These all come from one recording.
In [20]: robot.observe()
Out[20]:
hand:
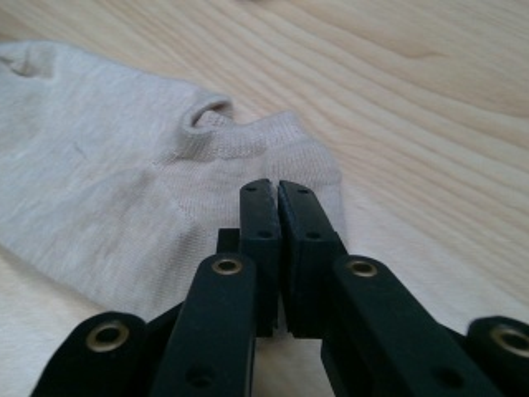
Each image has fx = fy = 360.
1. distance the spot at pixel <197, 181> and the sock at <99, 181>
About 0.028 metres.
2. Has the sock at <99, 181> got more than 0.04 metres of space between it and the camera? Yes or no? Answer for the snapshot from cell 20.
Yes.
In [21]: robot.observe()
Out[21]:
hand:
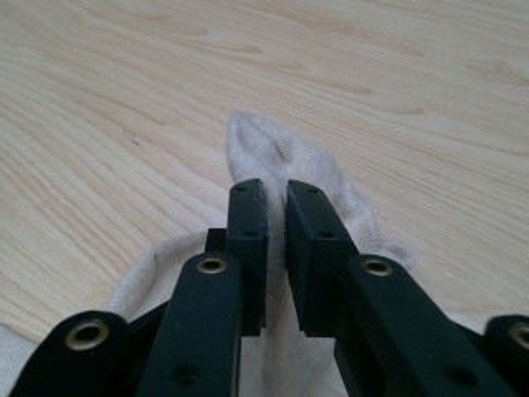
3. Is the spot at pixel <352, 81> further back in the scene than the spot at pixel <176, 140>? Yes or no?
Yes.
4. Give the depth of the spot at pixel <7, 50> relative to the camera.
About 0.261 metres.
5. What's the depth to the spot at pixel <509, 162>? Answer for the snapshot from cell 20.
About 0.136 metres.
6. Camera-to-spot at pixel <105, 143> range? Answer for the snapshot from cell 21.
About 0.201 metres.
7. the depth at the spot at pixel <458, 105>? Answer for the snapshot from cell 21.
About 0.220 metres.
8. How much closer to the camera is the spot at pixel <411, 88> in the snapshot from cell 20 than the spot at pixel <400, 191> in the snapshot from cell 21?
0.029 metres.
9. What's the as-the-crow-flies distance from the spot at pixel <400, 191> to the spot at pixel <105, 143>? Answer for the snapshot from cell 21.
About 0.162 metres.
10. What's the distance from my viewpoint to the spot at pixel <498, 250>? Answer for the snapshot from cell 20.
About 0.118 metres.
